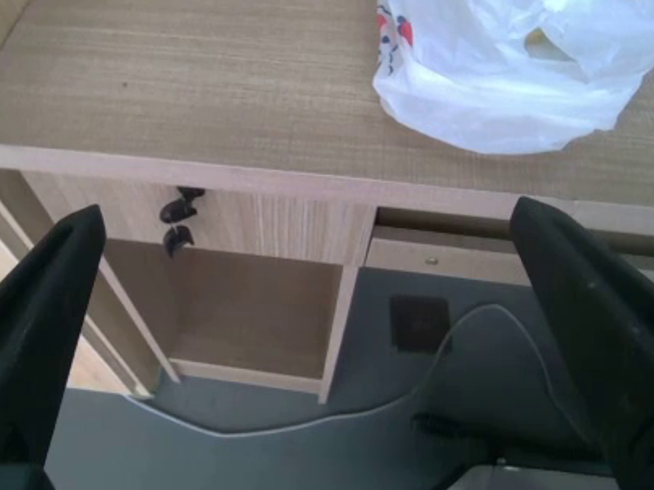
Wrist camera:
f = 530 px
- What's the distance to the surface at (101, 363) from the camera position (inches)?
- roughly 28.6 inches
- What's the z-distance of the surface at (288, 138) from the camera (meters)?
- roughly 0.370 meters
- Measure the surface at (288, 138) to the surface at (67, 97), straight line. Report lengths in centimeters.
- roughly 17.0 centimeters
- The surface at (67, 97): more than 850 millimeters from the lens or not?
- no
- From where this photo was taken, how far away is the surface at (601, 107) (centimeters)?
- roughly 34.3 centimeters
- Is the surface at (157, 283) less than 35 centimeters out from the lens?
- no
